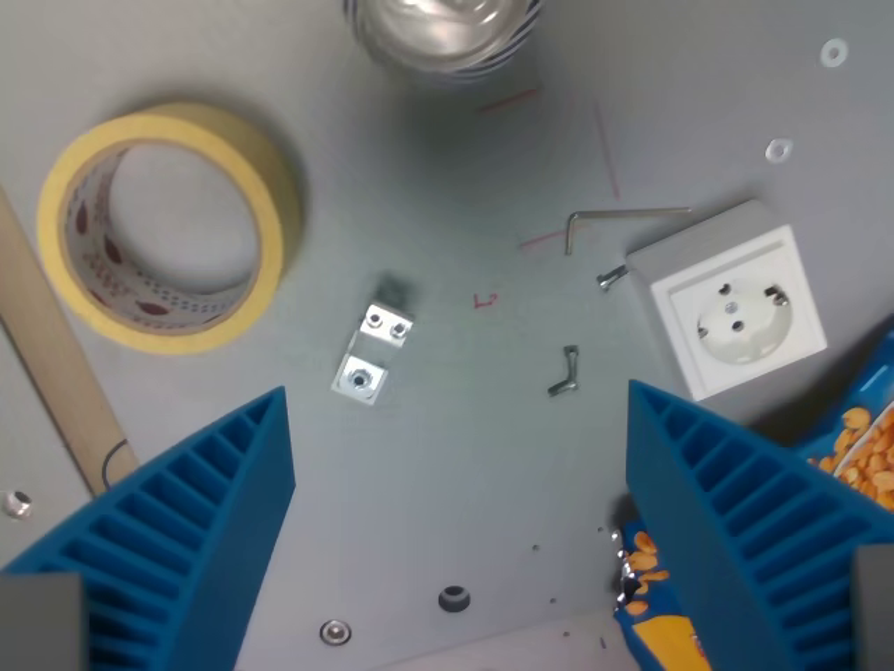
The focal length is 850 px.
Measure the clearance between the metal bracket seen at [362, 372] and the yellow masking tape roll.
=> 4.2 cm
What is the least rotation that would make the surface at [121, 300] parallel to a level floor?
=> 90 deg
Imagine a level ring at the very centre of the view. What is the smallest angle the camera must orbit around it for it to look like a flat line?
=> 69 deg
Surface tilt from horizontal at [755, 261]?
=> 10 deg
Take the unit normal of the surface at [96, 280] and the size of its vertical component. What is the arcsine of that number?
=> 0 deg
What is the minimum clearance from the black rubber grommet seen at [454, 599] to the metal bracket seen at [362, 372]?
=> 13.3 cm
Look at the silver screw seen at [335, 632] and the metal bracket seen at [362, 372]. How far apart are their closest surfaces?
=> 15.1 cm
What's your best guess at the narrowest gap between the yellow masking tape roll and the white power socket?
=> 15.0 cm
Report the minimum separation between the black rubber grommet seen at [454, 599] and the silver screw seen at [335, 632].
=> 5.4 cm
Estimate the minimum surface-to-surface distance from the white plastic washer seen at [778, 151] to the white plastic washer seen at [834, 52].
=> 3.4 cm
